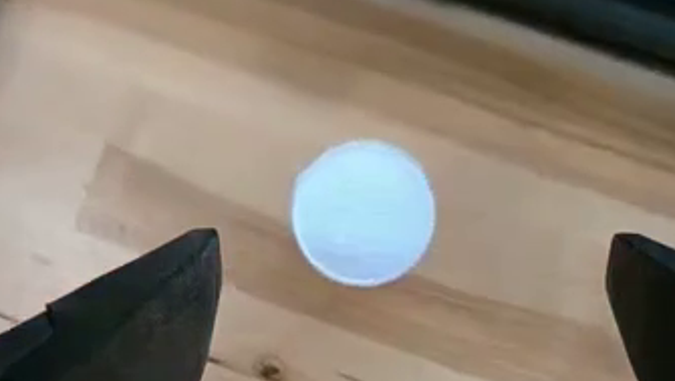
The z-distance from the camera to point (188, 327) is 3.6 inches.
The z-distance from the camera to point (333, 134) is 7.1 inches.
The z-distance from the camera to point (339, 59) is 7.1 inches.
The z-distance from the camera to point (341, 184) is 4.6 inches.
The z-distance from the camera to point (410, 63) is 7.0 inches.
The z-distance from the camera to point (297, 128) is 7.1 inches.
